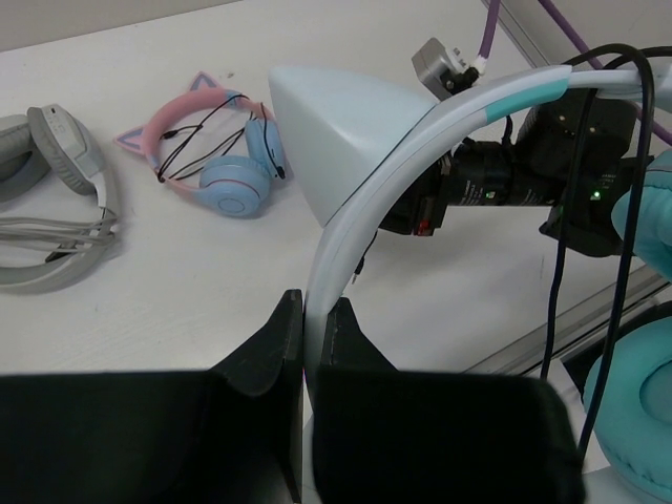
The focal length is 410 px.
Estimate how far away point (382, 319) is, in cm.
54.6
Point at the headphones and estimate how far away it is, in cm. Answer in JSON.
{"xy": [234, 184], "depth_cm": 50.0}
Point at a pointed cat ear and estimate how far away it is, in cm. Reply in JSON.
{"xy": [127, 141], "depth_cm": 54.6}
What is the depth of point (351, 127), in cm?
11.4
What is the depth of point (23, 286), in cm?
46.6
